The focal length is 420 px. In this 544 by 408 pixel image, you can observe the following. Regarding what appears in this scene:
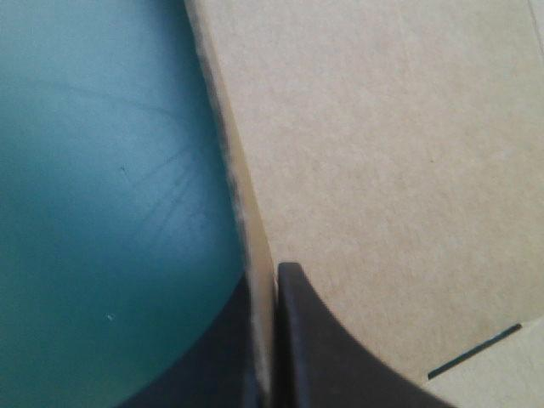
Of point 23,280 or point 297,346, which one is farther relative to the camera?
point 23,280

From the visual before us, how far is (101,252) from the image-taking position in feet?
0.682

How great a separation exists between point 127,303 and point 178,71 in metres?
0.124

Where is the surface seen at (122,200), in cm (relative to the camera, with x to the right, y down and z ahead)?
(-7.4, 0.9, 21.4)

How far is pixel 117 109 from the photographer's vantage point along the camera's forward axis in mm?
222

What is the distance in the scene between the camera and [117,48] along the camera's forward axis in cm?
22.9

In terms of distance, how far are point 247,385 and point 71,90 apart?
20.2cm

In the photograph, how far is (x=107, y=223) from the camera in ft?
0.691

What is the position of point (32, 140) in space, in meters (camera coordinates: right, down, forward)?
(-0.119, -0.021, 0.214)

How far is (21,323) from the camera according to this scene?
199mm

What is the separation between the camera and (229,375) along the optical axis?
0.221 feet

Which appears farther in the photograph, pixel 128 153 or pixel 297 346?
pixel 128 153

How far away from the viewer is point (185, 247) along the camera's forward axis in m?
0.213

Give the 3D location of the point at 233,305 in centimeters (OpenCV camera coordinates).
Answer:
(-0.8, 2.7, 9.2)

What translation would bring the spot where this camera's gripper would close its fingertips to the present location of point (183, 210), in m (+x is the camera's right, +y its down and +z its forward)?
(-0.045, -0.017, 0.096)

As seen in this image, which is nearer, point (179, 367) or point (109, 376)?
point (179, 367)

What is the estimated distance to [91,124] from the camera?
0.219m

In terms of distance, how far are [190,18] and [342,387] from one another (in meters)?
0.220

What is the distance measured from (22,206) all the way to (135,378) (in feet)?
0.326

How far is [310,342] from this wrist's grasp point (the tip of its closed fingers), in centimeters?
4.4

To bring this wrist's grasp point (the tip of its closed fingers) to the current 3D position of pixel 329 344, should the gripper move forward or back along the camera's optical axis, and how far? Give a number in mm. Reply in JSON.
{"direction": "back", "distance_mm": 44}

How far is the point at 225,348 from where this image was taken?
76 mm

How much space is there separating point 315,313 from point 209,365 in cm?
2.7

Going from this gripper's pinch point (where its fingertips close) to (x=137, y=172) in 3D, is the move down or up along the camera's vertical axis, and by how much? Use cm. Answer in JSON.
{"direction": "up", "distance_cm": 3.7}
